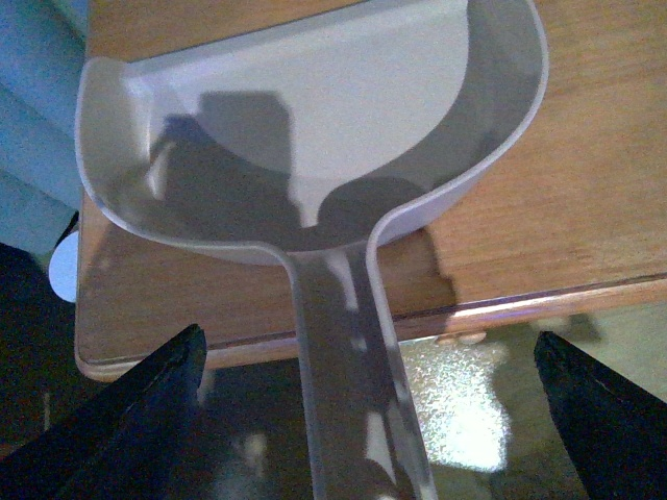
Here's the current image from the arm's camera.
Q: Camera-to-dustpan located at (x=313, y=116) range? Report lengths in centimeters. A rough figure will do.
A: 23 centimeters
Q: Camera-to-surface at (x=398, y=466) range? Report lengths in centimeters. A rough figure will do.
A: 12 centimeters
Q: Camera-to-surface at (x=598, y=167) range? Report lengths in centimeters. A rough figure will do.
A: 21 centimeters
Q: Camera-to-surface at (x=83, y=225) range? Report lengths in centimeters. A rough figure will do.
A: 24 centimeters
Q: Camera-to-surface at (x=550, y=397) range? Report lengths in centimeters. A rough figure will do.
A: 10 centimeters
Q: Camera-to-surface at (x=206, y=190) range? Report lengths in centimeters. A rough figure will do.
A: 23 centimeters
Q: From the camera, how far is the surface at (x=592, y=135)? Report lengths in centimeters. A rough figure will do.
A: 21 centimeters
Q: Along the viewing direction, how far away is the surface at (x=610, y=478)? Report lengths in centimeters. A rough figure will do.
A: 8 centimeters
